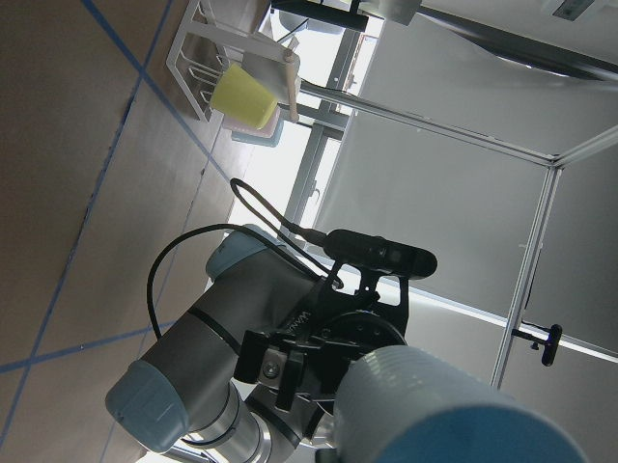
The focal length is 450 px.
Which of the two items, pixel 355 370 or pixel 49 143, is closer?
pixel 355 370

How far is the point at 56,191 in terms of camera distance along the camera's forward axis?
0.50 metres

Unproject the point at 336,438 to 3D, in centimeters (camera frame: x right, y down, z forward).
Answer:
(1.0, 7.3, 16.1)

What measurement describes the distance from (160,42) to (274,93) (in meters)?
0.23

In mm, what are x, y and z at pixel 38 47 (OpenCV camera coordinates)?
(-246, -169, 405)

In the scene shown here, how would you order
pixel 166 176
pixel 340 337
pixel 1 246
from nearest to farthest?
pixel 340 337 < pixel 1 246 < pixel 166 176

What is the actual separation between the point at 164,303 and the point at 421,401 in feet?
3.15

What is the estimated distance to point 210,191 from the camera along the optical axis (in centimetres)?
109.9

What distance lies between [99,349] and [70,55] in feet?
1.60

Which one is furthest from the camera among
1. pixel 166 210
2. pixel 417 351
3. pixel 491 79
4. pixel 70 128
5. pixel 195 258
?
pixel 491 79

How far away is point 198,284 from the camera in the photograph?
4.135 feet

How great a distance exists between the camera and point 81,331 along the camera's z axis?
0.67 m

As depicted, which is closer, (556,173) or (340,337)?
(340,337)

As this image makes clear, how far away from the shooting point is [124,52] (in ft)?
1.78

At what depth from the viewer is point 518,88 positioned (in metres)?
2.84

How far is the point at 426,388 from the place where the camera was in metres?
0.14

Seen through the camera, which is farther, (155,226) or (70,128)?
(155,226)

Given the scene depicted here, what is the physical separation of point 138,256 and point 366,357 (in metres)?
0.68

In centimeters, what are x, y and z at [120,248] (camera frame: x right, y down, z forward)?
(-29.7, 2.2, 70.4)

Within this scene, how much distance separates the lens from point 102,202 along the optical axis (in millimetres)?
607

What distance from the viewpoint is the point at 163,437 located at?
42.2 centimetres

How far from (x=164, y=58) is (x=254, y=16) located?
16.75 inches

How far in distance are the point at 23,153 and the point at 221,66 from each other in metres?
0.53
